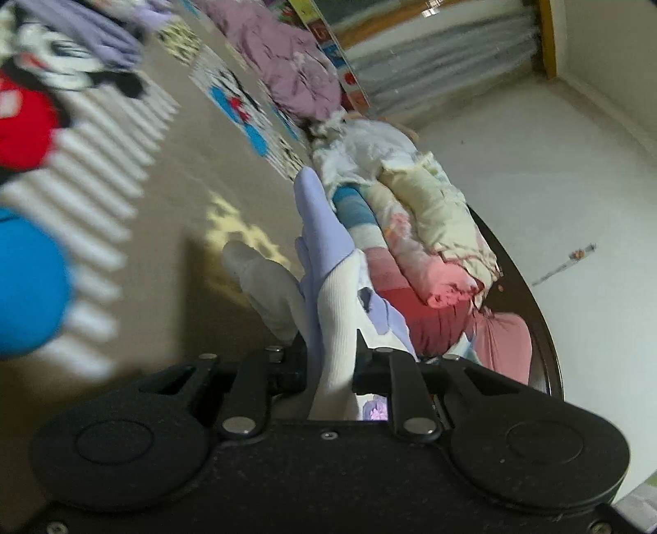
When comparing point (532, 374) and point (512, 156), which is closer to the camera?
point (532, 374)

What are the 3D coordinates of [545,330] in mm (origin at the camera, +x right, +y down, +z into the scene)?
(879, 270, 1008)

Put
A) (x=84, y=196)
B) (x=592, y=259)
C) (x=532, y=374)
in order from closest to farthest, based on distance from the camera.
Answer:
(x=84, y=196), (x=532, y=374), (x=592, y=259)

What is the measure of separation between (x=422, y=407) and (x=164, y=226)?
0.714 ft

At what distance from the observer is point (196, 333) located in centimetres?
19.1

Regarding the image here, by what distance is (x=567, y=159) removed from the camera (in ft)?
4.164

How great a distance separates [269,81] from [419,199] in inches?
29.71

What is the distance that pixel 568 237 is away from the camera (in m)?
1.142

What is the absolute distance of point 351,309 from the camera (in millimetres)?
111

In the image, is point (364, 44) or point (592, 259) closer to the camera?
point (592, 259)

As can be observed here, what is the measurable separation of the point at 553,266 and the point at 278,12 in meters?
1.770

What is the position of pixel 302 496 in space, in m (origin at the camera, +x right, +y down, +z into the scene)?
(-0.005, 0.039, 0.041)

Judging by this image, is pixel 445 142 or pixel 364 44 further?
pixel 445 142

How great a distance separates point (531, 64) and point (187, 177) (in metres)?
2.470

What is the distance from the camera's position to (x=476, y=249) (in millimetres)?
823

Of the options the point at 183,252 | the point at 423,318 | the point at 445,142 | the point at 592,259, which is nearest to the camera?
the point at 183,252

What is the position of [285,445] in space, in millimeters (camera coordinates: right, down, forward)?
(-9, 37, 55)

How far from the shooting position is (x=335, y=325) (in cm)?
10.7

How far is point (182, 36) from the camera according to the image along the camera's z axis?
444 mm

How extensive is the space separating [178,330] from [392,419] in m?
0.160

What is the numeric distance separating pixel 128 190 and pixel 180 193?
0.067m

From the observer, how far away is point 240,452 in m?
0.051

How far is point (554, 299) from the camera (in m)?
1.084
